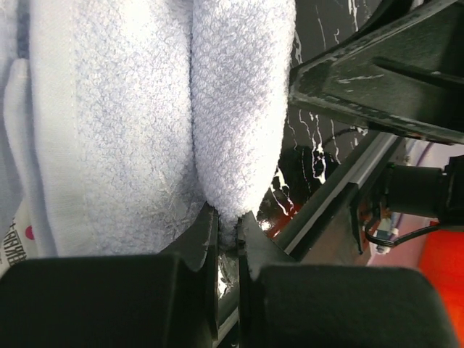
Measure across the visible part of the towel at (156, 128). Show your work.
Actual span: about 10.9 cm
Opposite edges: (7, 128), (282, 128)
Span in the image = 282 - 7 = 275 px
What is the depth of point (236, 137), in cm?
13.0
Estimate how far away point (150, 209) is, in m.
0.136
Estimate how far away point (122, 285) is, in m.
0.032
